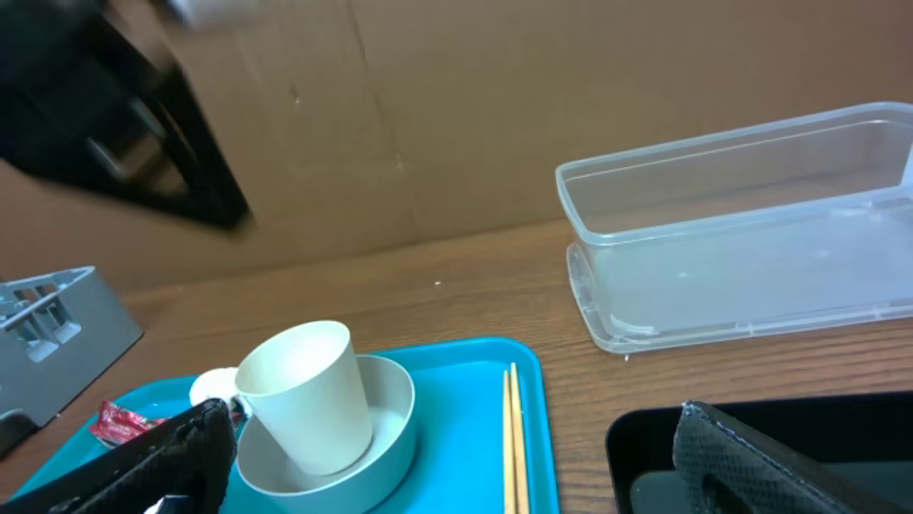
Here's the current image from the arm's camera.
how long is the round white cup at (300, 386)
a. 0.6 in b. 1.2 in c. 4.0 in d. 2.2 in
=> c
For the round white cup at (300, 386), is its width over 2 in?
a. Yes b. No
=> a
